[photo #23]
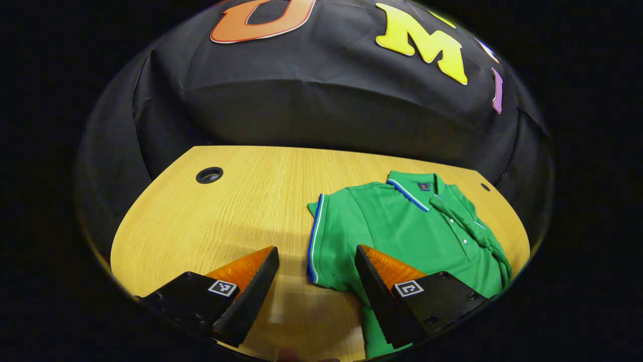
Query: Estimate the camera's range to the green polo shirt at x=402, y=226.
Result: ~194 millimetres
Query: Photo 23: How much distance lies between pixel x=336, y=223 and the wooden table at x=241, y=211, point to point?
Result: ~121 millimetres
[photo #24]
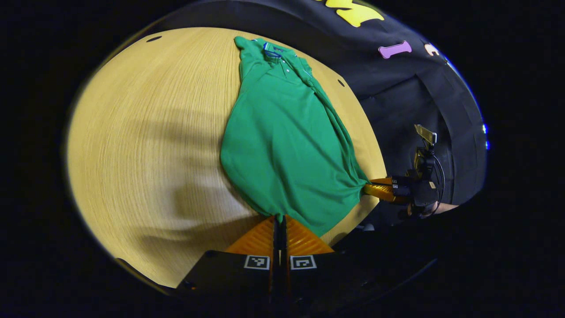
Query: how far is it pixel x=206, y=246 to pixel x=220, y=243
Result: ~16 millimetres
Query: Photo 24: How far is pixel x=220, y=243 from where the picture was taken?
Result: ~117 millimetres
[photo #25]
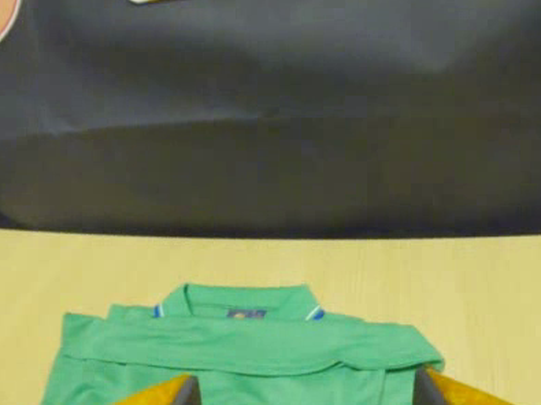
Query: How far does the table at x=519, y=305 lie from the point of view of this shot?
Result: ~389 millimetres
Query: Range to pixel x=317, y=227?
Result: ~566 millimetres
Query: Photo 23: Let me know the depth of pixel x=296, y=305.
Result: ~103 millimetres
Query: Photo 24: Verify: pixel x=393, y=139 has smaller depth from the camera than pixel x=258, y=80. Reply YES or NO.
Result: NO
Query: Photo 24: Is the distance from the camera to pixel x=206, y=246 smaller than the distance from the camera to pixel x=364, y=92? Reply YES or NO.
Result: YES
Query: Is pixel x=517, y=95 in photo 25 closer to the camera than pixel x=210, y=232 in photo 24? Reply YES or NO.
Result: NO
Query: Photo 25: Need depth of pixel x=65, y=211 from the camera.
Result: ~635 millimetres
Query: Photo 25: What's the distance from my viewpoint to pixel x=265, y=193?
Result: ~550 millimetres
